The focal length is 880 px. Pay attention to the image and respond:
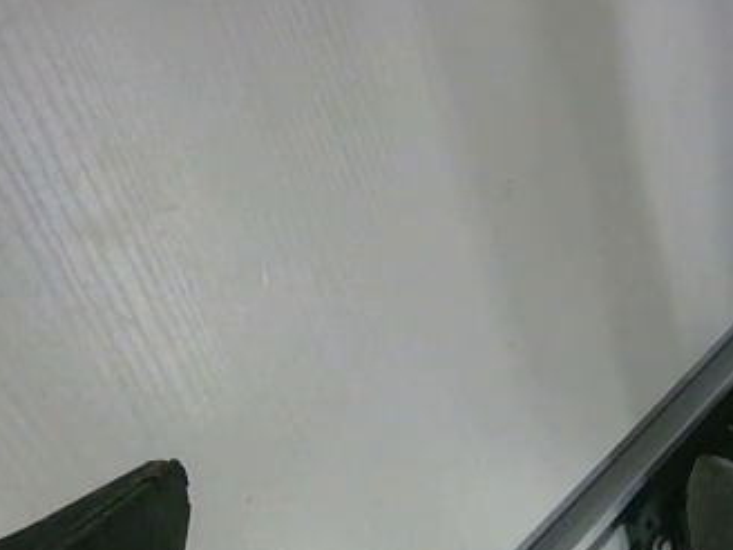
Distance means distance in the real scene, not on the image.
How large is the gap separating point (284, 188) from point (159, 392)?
8.4cm

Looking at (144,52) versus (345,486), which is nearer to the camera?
(144,52)

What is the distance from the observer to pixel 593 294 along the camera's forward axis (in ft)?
1.473

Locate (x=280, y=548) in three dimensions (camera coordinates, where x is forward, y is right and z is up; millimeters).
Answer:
(336, -34, -107)

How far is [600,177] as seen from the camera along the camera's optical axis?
44.1 cm

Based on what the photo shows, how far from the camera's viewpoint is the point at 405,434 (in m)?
0.372

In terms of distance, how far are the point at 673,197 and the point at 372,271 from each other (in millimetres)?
223

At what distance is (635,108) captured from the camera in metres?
0.452

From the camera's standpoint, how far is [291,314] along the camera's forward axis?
328 millimetres

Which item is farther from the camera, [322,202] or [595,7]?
[595,7]

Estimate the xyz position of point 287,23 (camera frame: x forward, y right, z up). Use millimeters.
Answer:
(314, -27, 86)

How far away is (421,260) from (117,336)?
0.439ft

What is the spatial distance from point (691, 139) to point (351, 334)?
10.19 inches

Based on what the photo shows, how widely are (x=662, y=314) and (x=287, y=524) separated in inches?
10.54

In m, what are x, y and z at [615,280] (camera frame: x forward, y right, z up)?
(0.460, 0.133, -0.003)

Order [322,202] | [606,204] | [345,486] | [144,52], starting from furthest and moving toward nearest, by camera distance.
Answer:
[606,204]
[345,486]
[322,202]
[144,52]

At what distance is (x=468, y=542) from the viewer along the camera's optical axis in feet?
1.337

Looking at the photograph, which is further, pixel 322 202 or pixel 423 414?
pixel 423 414

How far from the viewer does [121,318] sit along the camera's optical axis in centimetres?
28.6

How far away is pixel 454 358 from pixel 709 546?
25.9cm

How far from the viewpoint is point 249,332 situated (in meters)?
0.317

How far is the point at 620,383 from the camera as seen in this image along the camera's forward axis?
475 mm

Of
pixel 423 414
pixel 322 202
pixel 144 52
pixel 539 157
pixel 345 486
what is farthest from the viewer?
pixel 539 157
